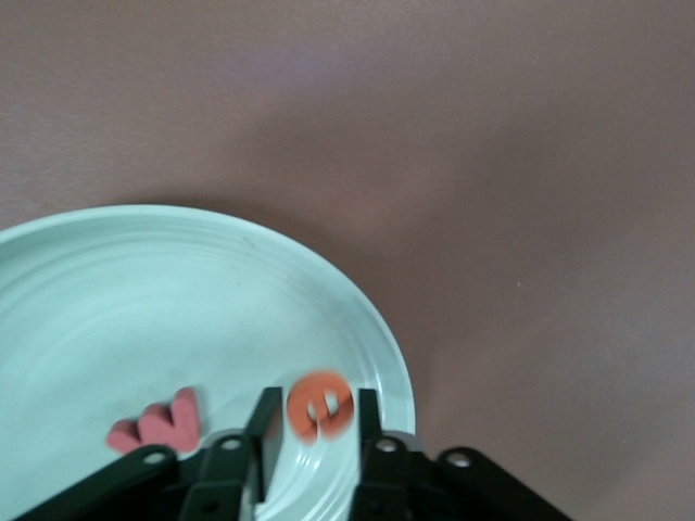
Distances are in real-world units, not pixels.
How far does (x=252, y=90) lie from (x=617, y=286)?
19.7 centimetres

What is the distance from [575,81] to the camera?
0.182 metres

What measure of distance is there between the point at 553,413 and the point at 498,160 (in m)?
0.138

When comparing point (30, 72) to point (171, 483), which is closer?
point (171, 483)

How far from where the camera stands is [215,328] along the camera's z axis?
0.168 metres

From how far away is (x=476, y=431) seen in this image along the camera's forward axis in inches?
8.44

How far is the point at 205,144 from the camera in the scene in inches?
6.14

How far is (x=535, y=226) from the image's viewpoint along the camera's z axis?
19.4cm

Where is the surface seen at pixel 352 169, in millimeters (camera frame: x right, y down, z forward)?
(1, -37, 170)

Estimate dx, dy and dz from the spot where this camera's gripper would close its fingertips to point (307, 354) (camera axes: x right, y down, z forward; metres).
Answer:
(-0.007, -0.021, 0.015)

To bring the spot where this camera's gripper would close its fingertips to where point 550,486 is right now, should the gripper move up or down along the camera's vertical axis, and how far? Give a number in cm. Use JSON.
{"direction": "down", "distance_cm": 6.7}

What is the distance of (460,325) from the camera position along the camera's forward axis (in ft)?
0.648

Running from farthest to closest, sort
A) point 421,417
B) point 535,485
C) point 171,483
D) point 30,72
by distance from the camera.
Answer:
point 535,485
point 421,417
point 30,72
point 171,483

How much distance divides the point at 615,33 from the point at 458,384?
17.3 centimetres

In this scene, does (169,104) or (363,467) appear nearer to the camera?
(363,467)

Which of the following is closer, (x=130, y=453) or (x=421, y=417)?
(x=130, y=453)

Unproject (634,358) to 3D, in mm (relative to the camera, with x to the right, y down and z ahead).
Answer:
(155, 52, 226)

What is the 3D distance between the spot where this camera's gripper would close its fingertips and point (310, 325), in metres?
0.036

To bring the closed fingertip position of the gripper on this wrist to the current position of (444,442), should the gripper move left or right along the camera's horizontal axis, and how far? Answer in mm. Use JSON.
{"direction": "right", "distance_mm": 59}

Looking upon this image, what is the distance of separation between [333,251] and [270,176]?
0.039 m

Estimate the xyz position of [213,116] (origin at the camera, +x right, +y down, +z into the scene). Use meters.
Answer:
(-0.050, -0.054, 0.154)

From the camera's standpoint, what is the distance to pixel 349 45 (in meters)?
0.159

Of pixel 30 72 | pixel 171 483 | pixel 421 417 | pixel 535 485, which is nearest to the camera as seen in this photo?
pixel 171 483

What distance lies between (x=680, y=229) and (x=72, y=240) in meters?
0.272

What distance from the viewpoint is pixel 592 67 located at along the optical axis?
18.3 cm

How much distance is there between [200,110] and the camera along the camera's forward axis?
0.501 feet

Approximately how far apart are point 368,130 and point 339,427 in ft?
0.378
